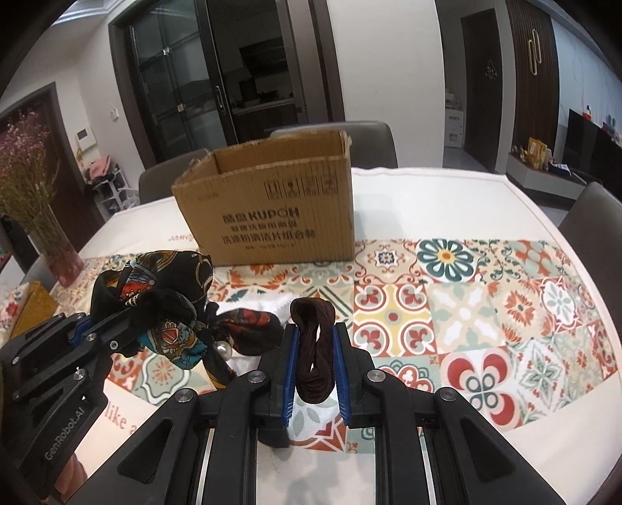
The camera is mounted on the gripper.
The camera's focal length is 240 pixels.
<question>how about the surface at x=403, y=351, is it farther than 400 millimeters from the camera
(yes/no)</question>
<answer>No.</answer>
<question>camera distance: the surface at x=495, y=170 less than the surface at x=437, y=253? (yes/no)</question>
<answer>No.</answer>
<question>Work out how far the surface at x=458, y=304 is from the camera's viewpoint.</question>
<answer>About 249 millimeters.</answer>
